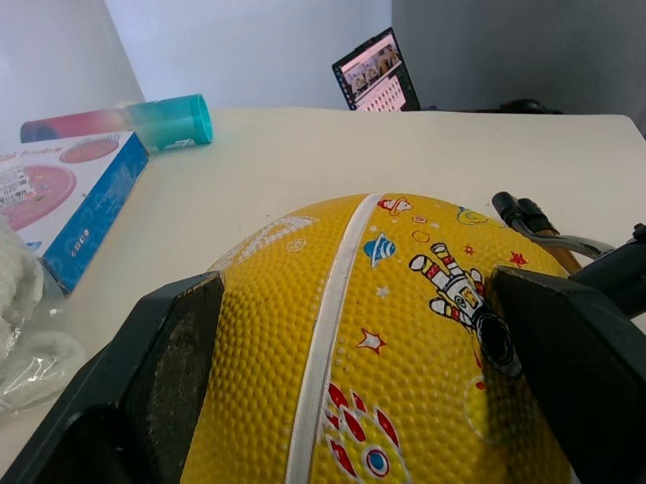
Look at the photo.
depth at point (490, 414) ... 7.5 centimetres
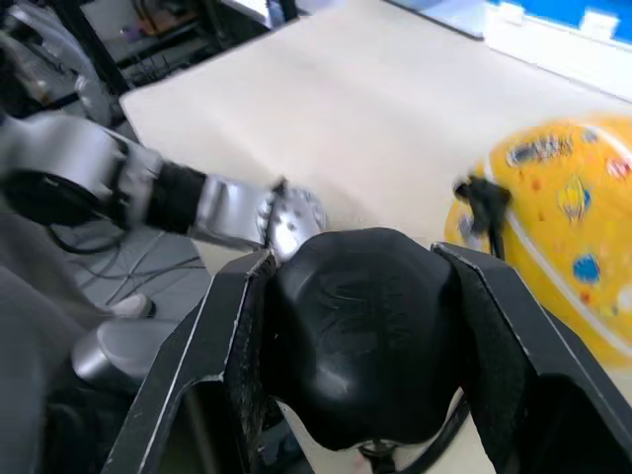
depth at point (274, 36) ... 74.4 centimetres
